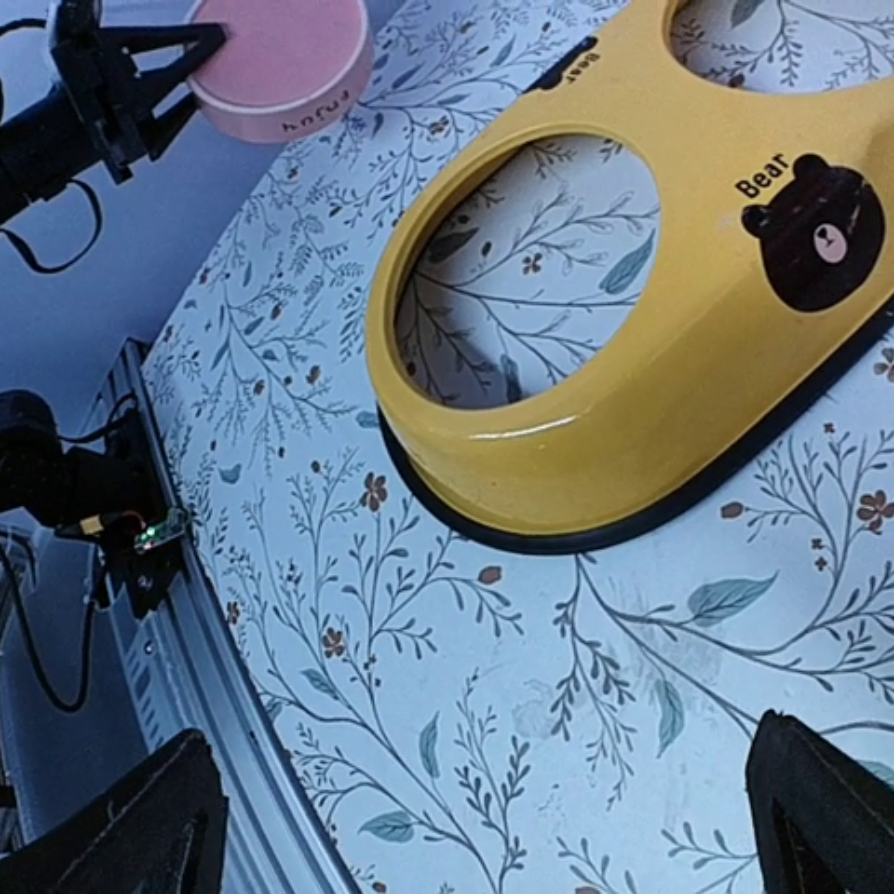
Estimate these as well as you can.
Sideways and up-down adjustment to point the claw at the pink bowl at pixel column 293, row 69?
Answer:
Translate 0.113 m left and 0.153 m up.
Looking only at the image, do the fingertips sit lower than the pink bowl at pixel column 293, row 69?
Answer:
Yes.
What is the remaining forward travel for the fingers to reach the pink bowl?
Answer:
0.332 m in the pointing direction.
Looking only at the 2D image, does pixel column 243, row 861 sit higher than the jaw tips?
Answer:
No.
